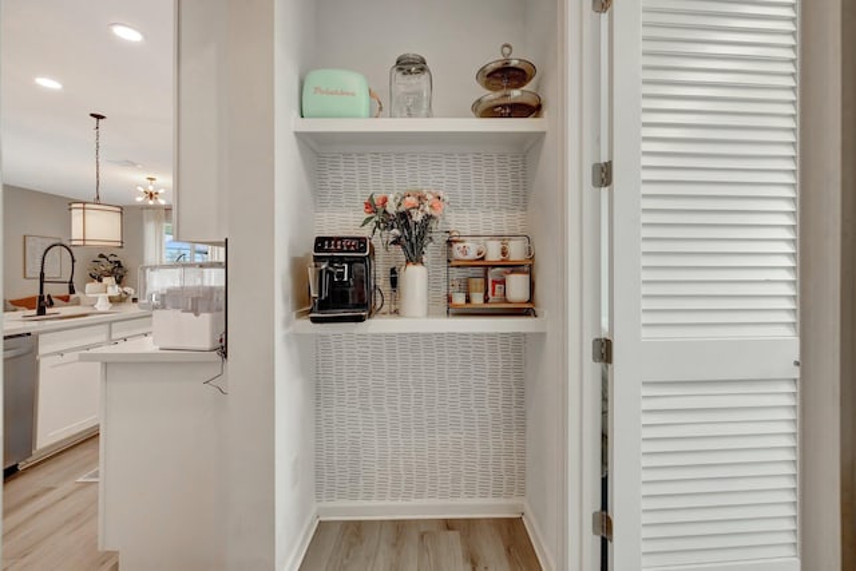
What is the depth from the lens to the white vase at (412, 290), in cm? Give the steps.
Edge pixels: (413, 264), (413, 317)
Real size parallel to the image plane ≈ 22.1 cm
Size in the image = 317 - 264 = 53 px
Focal length ≈ 440 px
Distance = focal length × real size / size in the image = 440 × 22.1 / 53 = 183.5 cm
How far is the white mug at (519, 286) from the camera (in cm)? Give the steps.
Edge pixels: (518, 272), (518, 303)
Real size parallel to the image plane ≈ 13.0 cm
Size in the image = 303 - 272 = 31 px
Distance = focal length × real size / size in the image = 440 × 13.0 / 31 = 184.5 cm
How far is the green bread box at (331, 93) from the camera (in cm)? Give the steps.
Edge pixels: (300, 96), (370, 96)
Real size parallel to the image plane ≈ 27.9 cm
Size in the image = 370 - 300 = 70 px
Distance = focal length × real size / size in the image = 440 × 27.9 / 70 = 175.4 cm
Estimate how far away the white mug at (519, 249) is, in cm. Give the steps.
Edge pixels: (507, 249), (531, 249)
Real size parallel to the image plane ≈ 10.7 cm
Size in the image = 531 - 507 = 24 px
Distance = focal length × real size / size in the image = 440 × 10.7 / 24 = 196.2 cm
